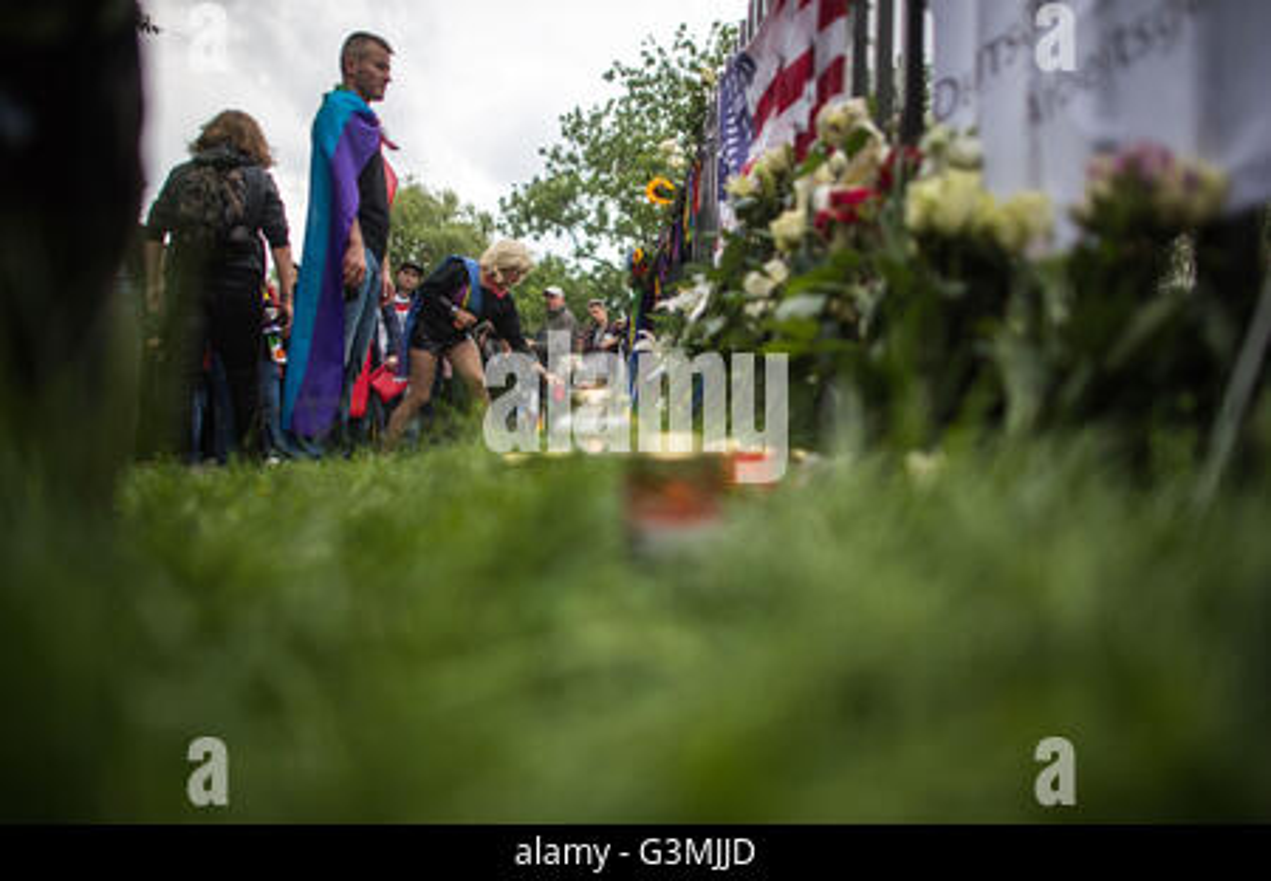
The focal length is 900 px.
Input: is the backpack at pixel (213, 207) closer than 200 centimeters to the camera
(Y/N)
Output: N
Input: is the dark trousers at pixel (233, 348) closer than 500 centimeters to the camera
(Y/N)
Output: Y
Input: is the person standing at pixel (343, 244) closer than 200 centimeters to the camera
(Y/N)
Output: N
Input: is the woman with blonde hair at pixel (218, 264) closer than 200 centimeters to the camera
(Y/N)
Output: N
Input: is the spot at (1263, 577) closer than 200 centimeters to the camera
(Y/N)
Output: Y
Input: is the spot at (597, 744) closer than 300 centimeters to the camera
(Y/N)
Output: Y
